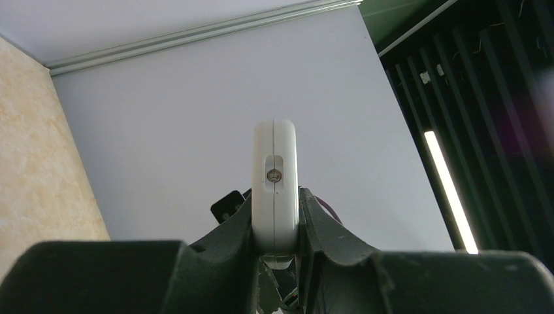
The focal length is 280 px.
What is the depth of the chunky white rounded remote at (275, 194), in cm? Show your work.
Actual size: about 1.7 cm
Opposite edges: (251, 194), (297, 194)
Apparent size = 297 - 251 = 46 px
Distance = focal length * actual size / apparent size = 280 * 1.7 / 46 = 10.3 cm
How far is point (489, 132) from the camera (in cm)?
208.1
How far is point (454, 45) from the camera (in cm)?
223.2
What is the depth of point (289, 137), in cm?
10.9
